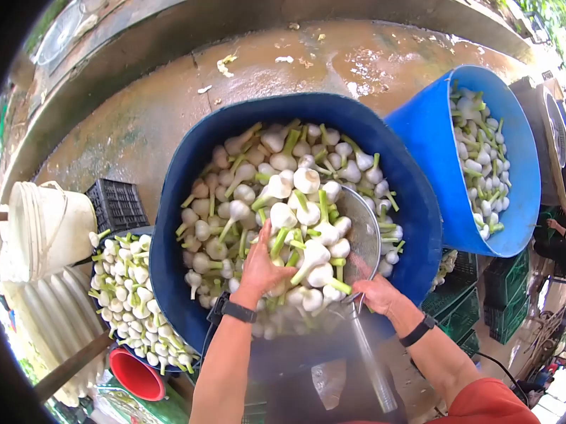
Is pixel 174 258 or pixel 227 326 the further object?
pixel 174 258

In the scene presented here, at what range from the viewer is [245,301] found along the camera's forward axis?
0.336m

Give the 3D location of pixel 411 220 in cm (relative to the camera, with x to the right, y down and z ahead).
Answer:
(32.8, 2.4, 48.6)

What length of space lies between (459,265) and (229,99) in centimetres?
157.3

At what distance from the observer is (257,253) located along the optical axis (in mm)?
394

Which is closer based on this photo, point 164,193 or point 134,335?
point 164,193

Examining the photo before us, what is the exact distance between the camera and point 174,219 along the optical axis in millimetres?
452

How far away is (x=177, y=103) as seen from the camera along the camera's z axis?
3.021 feet

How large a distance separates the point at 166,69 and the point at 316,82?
2.846 ft

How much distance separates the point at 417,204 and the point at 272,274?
0.366 meters

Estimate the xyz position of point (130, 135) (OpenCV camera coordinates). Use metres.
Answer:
(-0.850, -0.403, 0.914)

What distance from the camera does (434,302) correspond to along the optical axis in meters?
0.819

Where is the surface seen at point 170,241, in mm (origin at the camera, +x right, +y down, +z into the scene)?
(-256, 67, 441)

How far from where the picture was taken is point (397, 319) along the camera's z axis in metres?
0.317

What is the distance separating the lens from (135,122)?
91.3 centimetres

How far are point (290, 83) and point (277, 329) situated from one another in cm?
104.1

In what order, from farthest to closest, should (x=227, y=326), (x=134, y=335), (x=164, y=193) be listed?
(x=134, y=335) → (x=164, y=193) → (x=227, y=326)

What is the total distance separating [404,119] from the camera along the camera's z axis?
0.480 metres

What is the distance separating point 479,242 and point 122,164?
1477 millimetres

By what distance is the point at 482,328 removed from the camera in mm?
1133

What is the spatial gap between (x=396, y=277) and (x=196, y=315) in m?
0.535

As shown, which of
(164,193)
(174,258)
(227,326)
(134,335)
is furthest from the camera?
(134,335)
